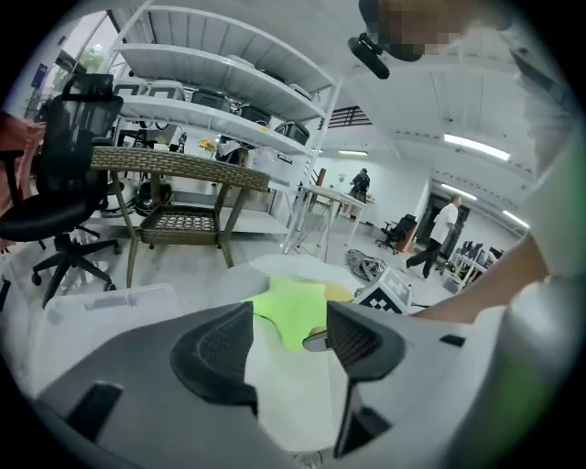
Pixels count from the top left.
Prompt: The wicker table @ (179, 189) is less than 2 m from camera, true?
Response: yes

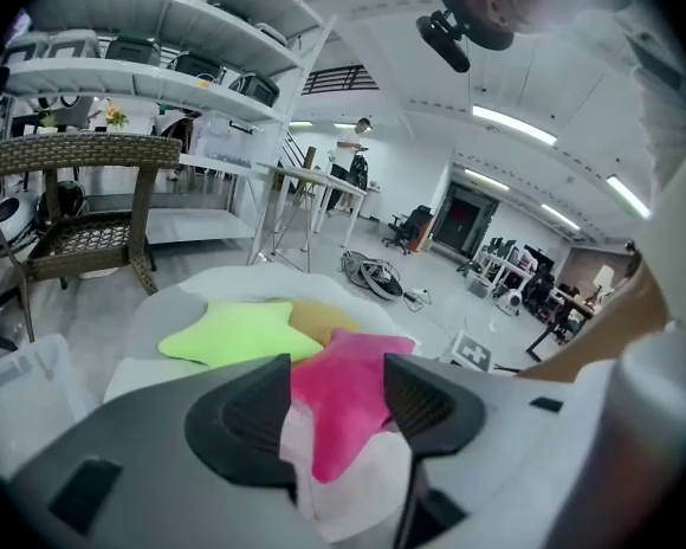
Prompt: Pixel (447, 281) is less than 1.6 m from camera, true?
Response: no

